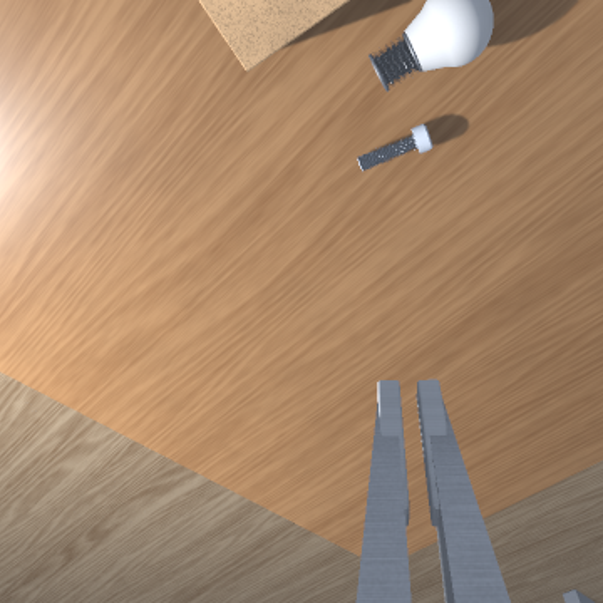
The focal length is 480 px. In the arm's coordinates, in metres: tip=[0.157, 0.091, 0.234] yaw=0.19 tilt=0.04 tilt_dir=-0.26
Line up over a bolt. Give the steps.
Bolt: pixel (397, 148)
Where the gripper would land: (370, 132)
Error right in the image: about 0.019 m
Error up in the image: about -0.008 m
Image right, in the arm's axes = (cos(yaw), sin(yaw)) = (cos(0.19), sin(0.19)) = (0.982, 0.189)
Image up, in the arm's axes = (-sin(yaw), cos(yaw)) = (-0.189, 0.982)
Move = error right * image right + error up * image up = 0.019 * (0.982, 0.189) + (-0.008) * (-0.189, 0.982) = (0.020, -0.004) m
Target = tip + move = (0.157, 0.091) + (0.020, -0.004) = (0.177, 0.087) m
Length of the move = sqrt(0.020^2 + (-0.004)^2) = 0.02040 m
Lined up to begin with (within 0.02 m)? 0.02040 >= 0.02, so no
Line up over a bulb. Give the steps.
Bulb: pixel (438, 39)
Where the gripper would land: (370, 132)
Error right in the image: about 0.039 m
Error up in the image: about 0.064 m
Image right, in the arm's axes = (cos(yaw), sin(yaw)) = (cos(0.19), sin(0.19)) = (0.982, 0.189)
Image up, in the arm's axes = (-sin(yaw), cos(yaw)) = (-0.189, 0.982)
Move = error right * image right + error up * image up = 0.039 * (0.982, 0.189) + 0.064 * (-0.189, 0.982) = (0.026, 0.070) m
Target = tip + move = (0.157, 0.091) + (0.026, 0.070) = (0.183, 0.161) m
Length of the move = sqrt(0.026^2 + 0.070^2) = 0.075 m
Lined up to begin with (within 0.02 m)? 0.075 >= 0.02, so no
